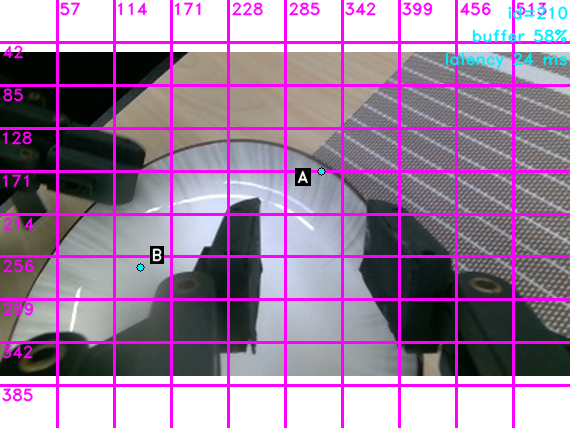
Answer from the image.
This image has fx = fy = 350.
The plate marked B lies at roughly 19.0 centimeters from the camera.
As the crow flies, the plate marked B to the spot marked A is 11.2 centimeters.
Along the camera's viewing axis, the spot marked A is 16.0 centimeters out.
